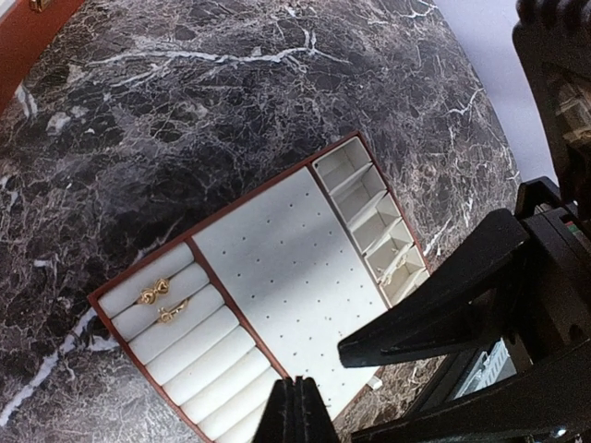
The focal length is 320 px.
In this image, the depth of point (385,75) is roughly 305 mm.
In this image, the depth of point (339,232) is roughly 207 mm.
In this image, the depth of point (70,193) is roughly 149 mm.
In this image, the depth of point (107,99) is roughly 165 mm.
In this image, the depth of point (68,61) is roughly 153 mm.
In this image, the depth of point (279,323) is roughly 175 mm.
